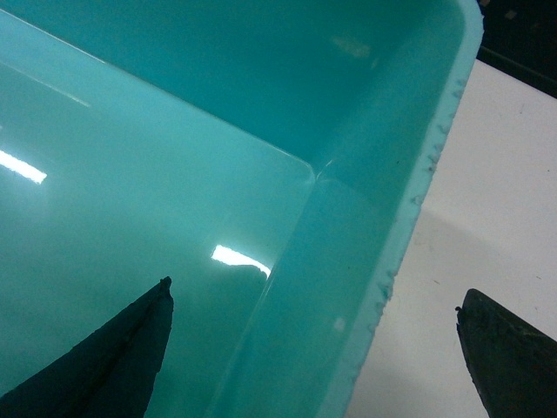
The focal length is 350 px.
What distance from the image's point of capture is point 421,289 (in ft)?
0.526

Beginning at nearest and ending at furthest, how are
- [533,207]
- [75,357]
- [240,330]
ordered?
[75,357] < [240,330] < [533,207]

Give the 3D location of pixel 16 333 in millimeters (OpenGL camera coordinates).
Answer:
(-104, -46, -136)

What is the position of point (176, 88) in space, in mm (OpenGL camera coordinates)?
(-50, 59, -160)

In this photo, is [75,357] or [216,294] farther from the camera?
[216,294]

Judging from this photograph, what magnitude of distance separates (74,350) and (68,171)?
4.20 inches

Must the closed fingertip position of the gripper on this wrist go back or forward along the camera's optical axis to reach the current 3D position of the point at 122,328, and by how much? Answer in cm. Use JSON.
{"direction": "back", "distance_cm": 2.2}

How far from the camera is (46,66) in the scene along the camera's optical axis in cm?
16.4

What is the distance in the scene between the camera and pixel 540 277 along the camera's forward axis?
0.173 m

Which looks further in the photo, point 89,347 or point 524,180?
point 524,180

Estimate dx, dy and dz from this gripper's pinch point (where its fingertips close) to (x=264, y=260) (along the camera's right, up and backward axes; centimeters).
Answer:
(-1.8, 0.3, -5.2)

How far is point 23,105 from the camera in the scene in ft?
0.518

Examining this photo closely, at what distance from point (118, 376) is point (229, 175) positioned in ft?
0.333

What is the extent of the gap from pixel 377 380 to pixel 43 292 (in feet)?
0.467

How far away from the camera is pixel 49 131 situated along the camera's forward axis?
6.19 inches

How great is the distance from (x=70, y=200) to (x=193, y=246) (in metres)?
0.057

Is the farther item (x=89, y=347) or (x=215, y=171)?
(x=215, y=171)

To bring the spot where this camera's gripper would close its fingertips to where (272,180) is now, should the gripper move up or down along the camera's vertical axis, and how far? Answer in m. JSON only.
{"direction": "up", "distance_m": 0.039}

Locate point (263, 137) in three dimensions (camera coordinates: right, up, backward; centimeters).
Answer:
(-1.0, 3.7, -16.4)

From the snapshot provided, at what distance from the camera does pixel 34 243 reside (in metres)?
0.145

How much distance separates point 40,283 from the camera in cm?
14.2

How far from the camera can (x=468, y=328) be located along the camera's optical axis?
0.095m

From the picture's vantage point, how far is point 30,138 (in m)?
0.155

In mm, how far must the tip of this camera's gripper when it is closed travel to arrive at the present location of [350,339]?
43

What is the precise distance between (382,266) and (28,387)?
0.225 ft

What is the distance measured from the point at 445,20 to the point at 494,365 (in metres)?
0.081

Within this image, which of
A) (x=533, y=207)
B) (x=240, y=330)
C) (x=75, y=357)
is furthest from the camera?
(x=533, y=207)
